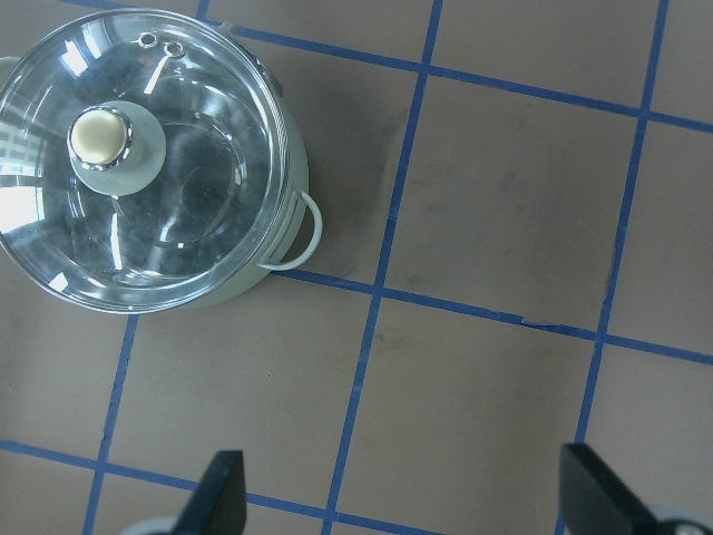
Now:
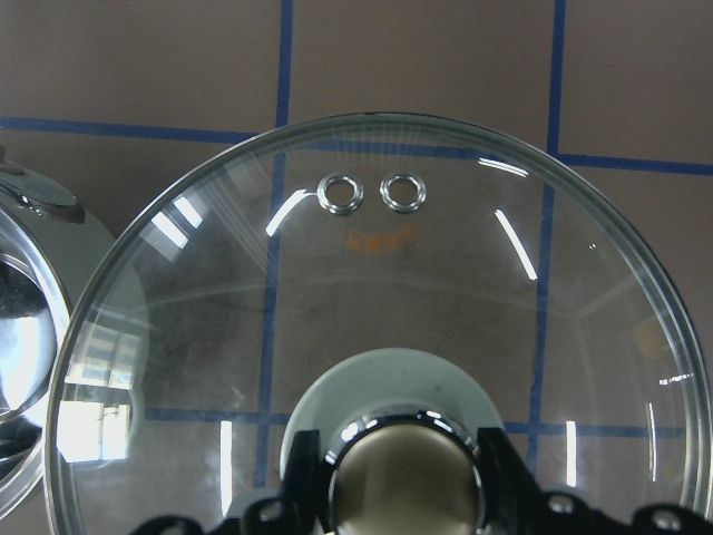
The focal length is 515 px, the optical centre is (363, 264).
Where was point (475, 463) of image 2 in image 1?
moved
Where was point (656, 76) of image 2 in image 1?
out of view
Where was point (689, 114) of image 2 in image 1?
out of view
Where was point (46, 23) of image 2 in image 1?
out of view
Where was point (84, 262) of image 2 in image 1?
[287, 119]
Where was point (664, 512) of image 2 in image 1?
on the gripper
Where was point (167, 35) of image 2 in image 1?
out of view
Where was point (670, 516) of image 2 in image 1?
on the gripper
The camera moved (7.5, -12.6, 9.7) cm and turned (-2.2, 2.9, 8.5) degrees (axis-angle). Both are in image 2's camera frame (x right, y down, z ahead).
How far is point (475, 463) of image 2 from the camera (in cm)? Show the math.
In image 1: it moved, so can't triangulate
Estimated depth ≈ 13.1 cm
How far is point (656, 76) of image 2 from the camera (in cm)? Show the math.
In image 1: out of view, so can't triangulate
Estimated depth ≈ 45.3 cm
